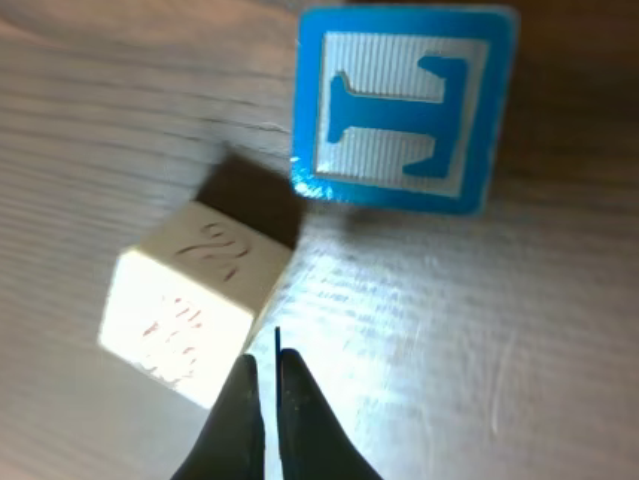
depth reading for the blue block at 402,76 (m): 0.070
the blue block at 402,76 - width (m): 0.030
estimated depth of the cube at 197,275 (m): 0.098
